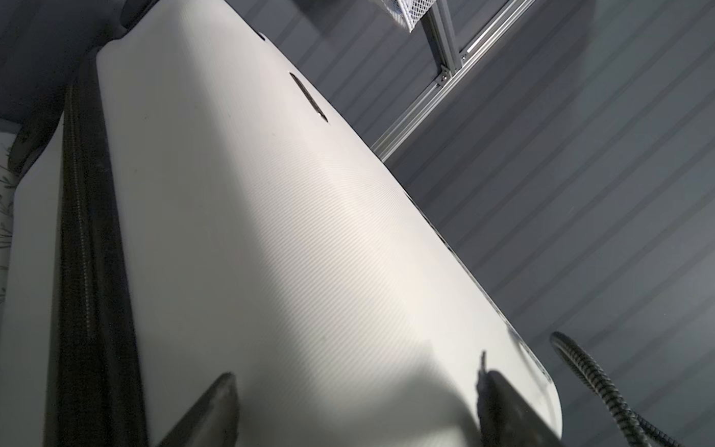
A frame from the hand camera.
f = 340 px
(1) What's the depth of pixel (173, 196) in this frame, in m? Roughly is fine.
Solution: 0.14 metres
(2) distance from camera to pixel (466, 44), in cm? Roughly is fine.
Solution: 76 centimetres
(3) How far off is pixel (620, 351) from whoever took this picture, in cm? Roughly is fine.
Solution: 64 centimetres
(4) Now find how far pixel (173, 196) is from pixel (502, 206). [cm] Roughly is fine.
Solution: 72 centimetres
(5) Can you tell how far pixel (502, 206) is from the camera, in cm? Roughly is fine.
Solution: 74 centimetres
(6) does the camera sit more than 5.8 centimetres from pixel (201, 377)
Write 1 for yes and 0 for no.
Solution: 1
